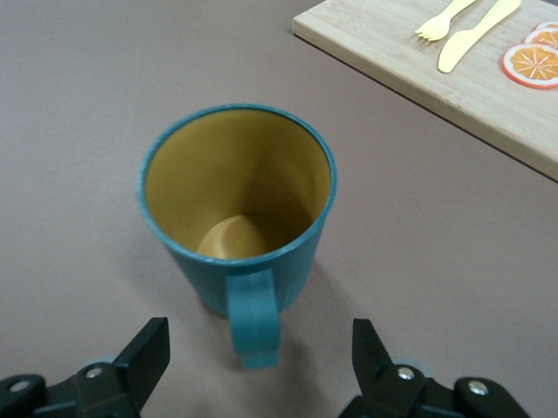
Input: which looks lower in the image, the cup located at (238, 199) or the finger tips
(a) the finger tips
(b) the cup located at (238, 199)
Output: a
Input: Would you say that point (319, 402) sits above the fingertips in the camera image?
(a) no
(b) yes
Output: a
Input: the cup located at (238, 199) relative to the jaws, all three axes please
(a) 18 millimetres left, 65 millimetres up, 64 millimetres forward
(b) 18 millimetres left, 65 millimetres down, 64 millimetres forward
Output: a
